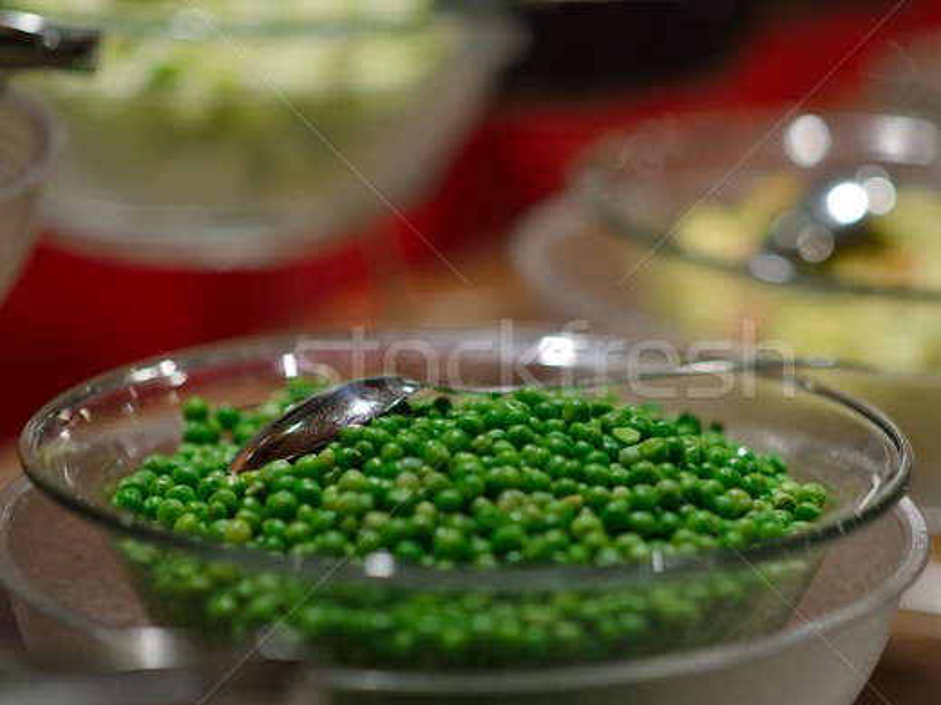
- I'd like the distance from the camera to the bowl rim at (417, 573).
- 52.8cm.
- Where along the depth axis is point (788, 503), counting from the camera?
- 62.0cm.
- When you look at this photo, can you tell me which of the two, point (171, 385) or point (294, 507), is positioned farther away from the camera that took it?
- Point (171, 385).
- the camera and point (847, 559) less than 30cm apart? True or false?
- False.
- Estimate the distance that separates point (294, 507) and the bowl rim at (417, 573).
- 6.2cm.
